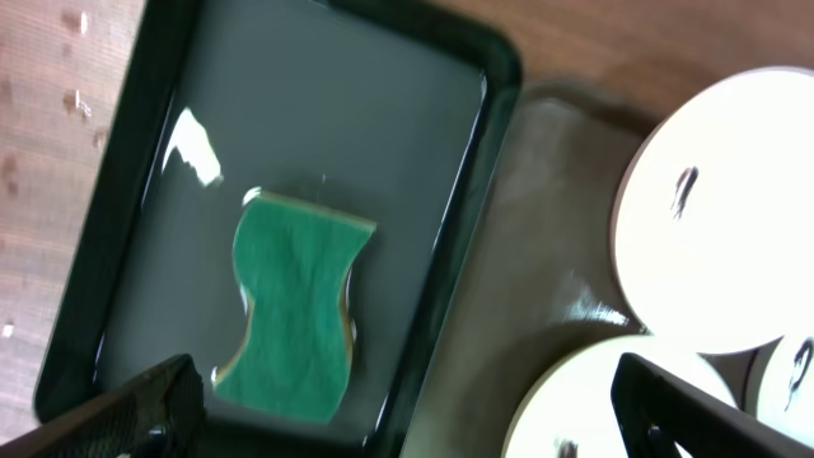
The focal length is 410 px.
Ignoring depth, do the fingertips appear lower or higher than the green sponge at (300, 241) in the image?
lower

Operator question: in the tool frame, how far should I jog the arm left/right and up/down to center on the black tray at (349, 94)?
3.4 centimeters to the left / 3.6 centimeters up

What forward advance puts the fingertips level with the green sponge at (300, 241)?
12.3 centimeters

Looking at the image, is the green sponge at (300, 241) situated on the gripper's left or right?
left

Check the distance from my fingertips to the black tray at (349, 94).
19.0 centimeters

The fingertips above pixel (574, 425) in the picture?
yes

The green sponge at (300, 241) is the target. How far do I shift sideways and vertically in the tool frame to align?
5.6 centimeters to the left / 2.9 centimeters down

